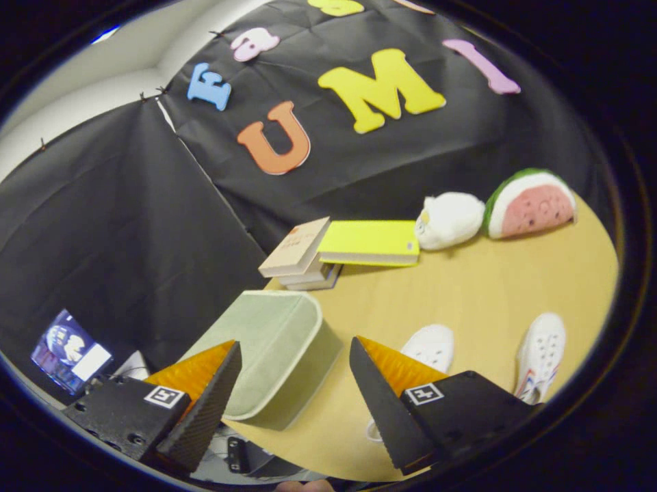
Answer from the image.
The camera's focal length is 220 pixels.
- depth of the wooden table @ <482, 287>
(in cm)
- Approx. 34.8 centimetres.
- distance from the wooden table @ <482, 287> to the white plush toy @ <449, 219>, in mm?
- Approx. 192 millimetres.
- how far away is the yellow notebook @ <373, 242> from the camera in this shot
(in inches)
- Approx. 21.5 inches.
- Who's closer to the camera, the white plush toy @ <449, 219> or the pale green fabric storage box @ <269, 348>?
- The pale green fabric storage box.
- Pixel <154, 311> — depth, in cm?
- Approx. 72.5 centimetres.
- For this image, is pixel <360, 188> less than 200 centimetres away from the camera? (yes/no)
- Yes.
